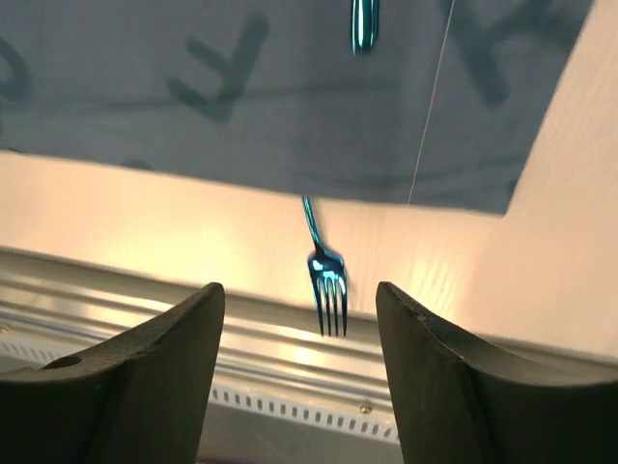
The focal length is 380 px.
the point at (204, 372) observed depth ... 11.8 cm
farther object (the point at (144, 367) | the point at (608, 145)) ... the point at (608, 145)
estimated depth of the point at (381, 41) ... 16.6 cm
camera-nearest of the point at (282, 420) and the point at (53, 180) ... the point at (53, 180)
the point at (396, 265) observed depth ... 23.8 cm
